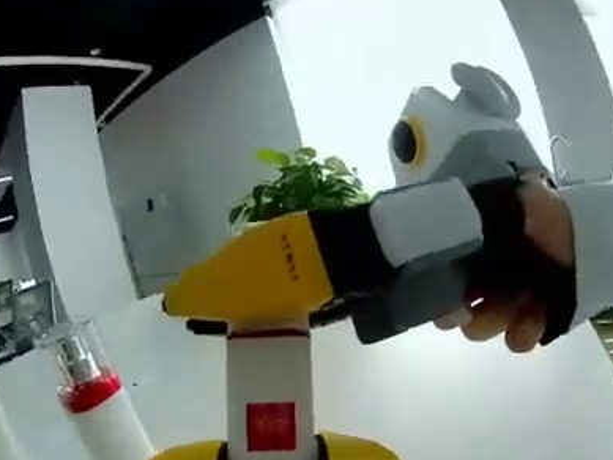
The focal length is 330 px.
A string stretched from the red label at (271, 434) to the red-collared bottle at (92, 410) would measure 12.9 centimeters.
The camera depth at the red-collared bottle at (92, 410) is 13.7 centimeters.
The distance between the lens and pixel (134, 82) is 297.0 centimeters.
The distance from the camera to the red label at (271, 434) is 8.3 centimeters.
From the look of it, pixel (41, 71) is 196.7 centimeters from the camera.
The actual distance between pixel (134, 82) and pixel (438, 172) is close to 372.0 centimeters.
